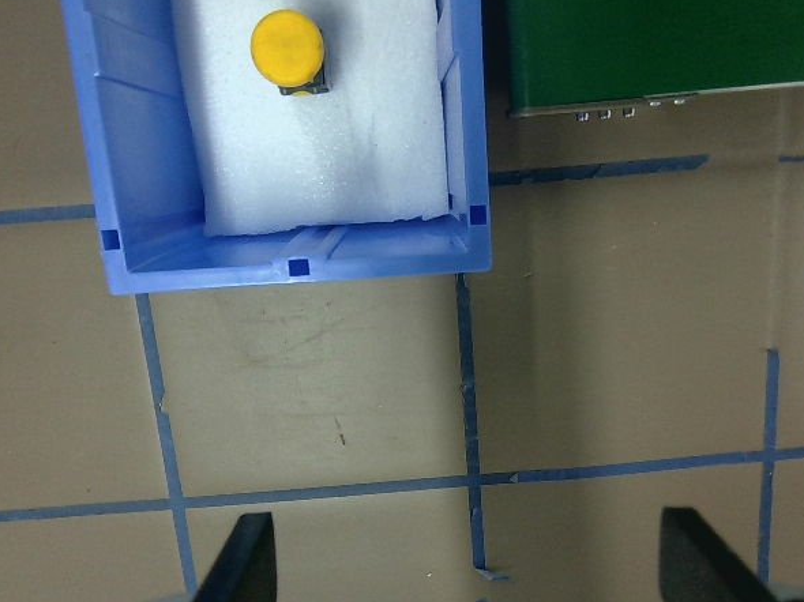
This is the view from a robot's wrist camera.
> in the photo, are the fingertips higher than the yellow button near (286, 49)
No.
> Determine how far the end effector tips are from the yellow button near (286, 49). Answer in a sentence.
The distance separating the yellow button near (286, 49) from the fingertips is 26.8 centimeters.
